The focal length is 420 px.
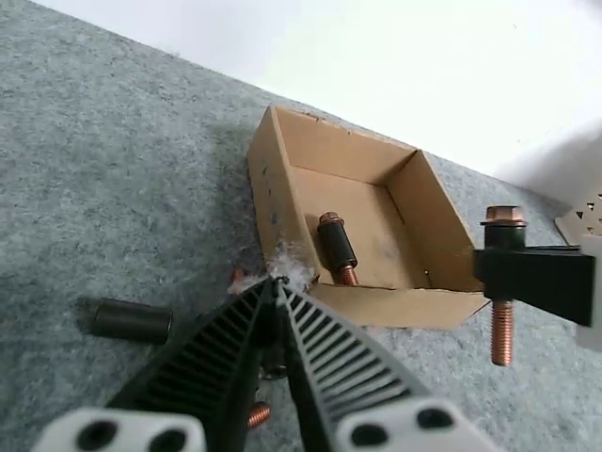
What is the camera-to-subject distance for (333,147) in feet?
1.178

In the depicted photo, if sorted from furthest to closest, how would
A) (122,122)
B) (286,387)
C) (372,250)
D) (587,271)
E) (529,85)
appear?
(529,85), (372,250), (122,122), (286,387), (587,271)

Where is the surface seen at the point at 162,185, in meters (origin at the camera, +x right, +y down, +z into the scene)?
(-0.094, -0.028, 0.287)

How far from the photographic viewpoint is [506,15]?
40.1 cm

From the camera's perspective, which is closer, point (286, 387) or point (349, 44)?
point (286, 387)

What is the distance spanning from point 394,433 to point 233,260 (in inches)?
8.37

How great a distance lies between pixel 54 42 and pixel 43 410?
0.910 feet

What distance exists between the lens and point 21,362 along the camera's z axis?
0.606ft

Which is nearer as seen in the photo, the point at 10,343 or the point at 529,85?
the point at 10,343

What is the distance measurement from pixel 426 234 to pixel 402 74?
18.0cm

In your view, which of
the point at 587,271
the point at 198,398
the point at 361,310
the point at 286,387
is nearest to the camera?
the point at 198,398

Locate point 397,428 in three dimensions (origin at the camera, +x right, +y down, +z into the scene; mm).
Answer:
(16, 34, 71)

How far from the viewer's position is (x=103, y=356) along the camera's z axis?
0.662 feet

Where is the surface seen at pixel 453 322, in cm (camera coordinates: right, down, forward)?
(11.3, 7.1, 31.4)

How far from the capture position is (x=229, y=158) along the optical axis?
0.336m

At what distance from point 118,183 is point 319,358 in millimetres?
221

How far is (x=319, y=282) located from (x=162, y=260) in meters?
0.095

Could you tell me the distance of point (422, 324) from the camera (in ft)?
1.000

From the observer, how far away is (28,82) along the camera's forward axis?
29.0cm

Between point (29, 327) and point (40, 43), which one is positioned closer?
point (29, 327)

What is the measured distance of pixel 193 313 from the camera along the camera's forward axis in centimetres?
23.7

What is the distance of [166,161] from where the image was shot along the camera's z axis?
0.995 ft

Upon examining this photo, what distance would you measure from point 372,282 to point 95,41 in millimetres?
298
